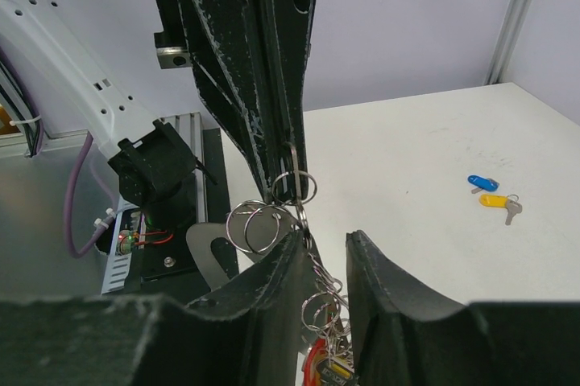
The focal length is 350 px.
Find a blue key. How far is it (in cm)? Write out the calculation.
Position in the image: (482, 182)
Opposite edges: (467, 178), (497, 187)
Size in pixels = √((497 − 467)² + (187 − 178)²) = 31 px
True size ≈ 4.8 cm
Depth = focal length × true size ÷ size in pixels = 350 × 4.8 ÷ 31 = 54.2 cm
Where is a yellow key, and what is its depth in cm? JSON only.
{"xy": [499, 201], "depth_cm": 53.6}
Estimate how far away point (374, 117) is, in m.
0.72
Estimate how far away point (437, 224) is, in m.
0.50
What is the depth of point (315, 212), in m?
0.52
